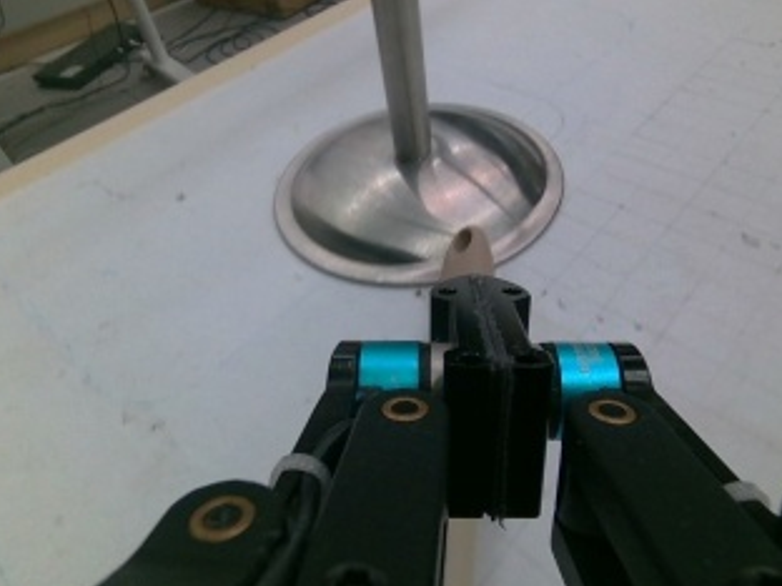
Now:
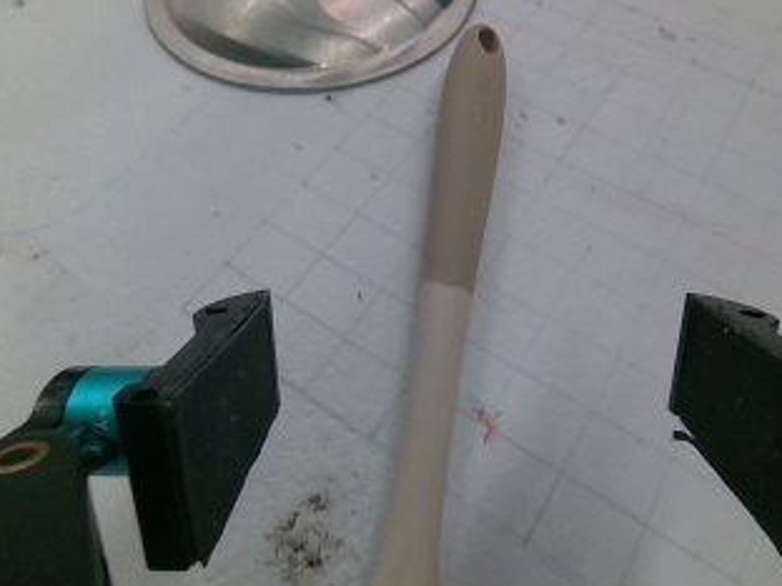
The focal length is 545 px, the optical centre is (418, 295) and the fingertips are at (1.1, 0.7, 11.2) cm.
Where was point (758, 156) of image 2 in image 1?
out of view
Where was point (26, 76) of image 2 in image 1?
[174, 260]
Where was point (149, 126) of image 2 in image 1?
[262, 312]
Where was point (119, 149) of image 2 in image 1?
[234, 331]
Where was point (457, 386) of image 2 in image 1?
out of view
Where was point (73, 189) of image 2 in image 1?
[193, 365]
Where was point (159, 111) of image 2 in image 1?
[272, 298]
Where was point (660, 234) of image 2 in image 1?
[742, 461]
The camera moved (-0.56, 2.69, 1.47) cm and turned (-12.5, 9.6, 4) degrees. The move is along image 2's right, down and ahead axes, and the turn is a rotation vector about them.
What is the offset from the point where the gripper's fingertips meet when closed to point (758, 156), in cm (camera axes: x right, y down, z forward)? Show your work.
Match in image 1: out of view, so can't triangulate
Depth ≈ 20.1 cm
Right of the camera ≈ 12.7 cm
Down from the camera ≈ -5.2 cm
Offset = (right, down, depth) - fingertips = (12.7, -5.2, 20.1) - (1.1, 0.7, 11.2) = (11.6, -5.9, 8.9) cm
Between the fingers? no
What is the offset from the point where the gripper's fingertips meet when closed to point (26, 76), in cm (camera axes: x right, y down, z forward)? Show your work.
Match in image 1: (174, 260)
Lens distortion: small
Without the rotation = (174, 260) rotated by (12.5, -9.6, -4) degrees = (35, 150)
Shift in y = 150 - 76 = 74 px
Pixels from centre = 150 - 295 = -145 px
Depth = (focal length * move down - pixels from centre * move ahead) / shift = (545 * 2.69 - (-145) * 1.47) / 74 = (1466.05 - (-213.15)) / 74 = 1679.2 / 74 = 22.7 cm
Right of the camera ≈ -16.6 cm
Down from the camera ≈ -9.3 cm
Offset = (right, down, depth) - fingertips = (-16.6, -9.3, 22.7) - (1.1, 0.7, 11.2) = (-17.7, -10.0, 11.5) cm
Between the fingers? no
